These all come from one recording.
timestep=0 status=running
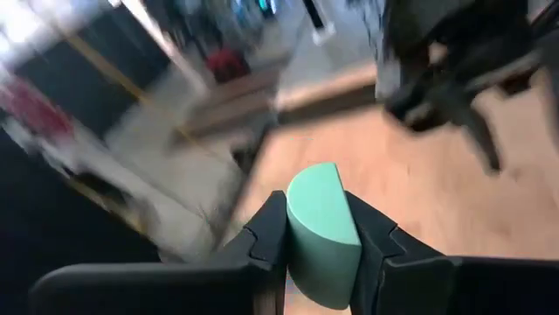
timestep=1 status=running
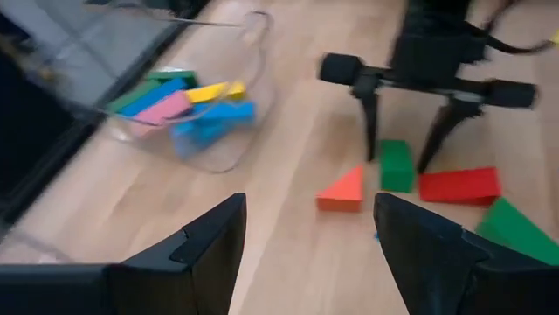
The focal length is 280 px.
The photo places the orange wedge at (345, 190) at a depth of 27 cm.
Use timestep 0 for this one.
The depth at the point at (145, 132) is 396 cm.
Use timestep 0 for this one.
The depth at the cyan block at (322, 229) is 8 cm.
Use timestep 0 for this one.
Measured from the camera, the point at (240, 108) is 316 cm away.
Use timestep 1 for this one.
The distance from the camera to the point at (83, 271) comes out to 4 cm.
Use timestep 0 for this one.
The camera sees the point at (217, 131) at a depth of 302 cm.
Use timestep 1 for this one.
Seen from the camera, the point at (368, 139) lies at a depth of 30 cm.
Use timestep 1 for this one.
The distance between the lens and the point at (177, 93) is 35 cm.
